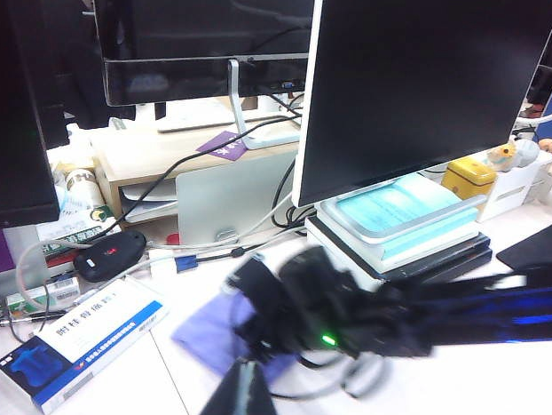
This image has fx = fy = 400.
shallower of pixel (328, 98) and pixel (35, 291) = Pixel (328, 98).
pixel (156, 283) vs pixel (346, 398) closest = Pixel (346, 398).
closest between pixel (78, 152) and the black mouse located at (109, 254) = The black mouse located at (109, 254).
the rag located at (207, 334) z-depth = 580 mm.
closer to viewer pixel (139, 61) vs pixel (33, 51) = Pixel (33, 51).
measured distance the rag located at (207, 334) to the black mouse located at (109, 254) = 211 mm.
